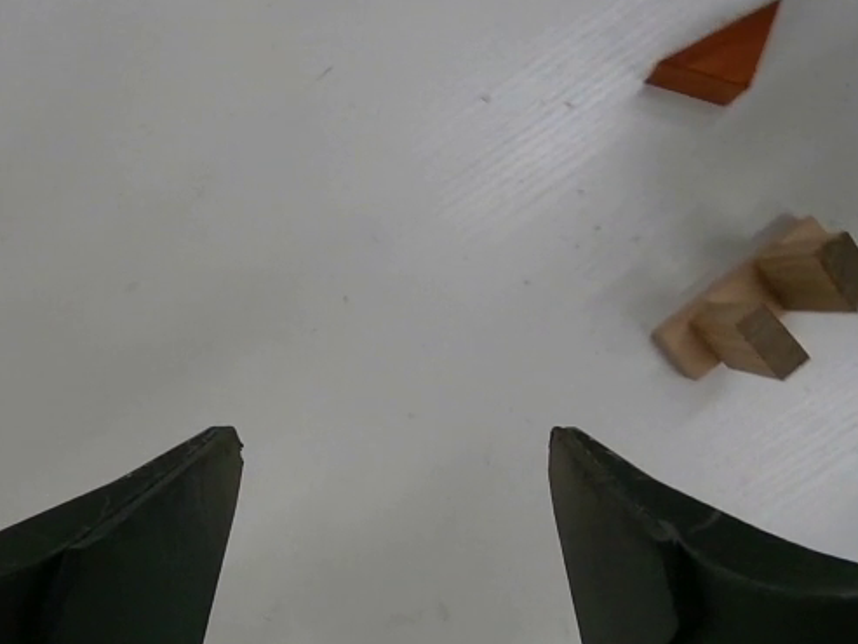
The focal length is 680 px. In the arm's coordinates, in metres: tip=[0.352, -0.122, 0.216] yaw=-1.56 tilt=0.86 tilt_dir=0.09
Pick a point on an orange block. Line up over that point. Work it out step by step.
Orange block: at (714, 70)
Spot straight below the gripper: (444, 384)
Gap right in the image ≈ 0.124 m
Gap up in the image ≈ 0.141 m
Image right, in the arm's axes = (cos(yaw), sin(yaw)) = (cos(-1.56), sin(-1.56)) = (0.011, -1.000)
Image up, in the arm's axes = (-sin(yaw), cos(yaw)) = (1.000, 0.011)
Move = gap right * image right + gap up * image up = 0.124 * (0.011, -1.000) + 0.141 * (1.000, 0.011) = (0.142, -0.122) m
Target = tip + move = (0.352, -0.122) + (0.142, -0.122) = (0.494, -0.244) m
Distance to move = sqrt(0.142^2 + (-0.122)^2) = 0.187 m
Already lined up (within 0.02 m)? 0.187 >= 0.02, so no
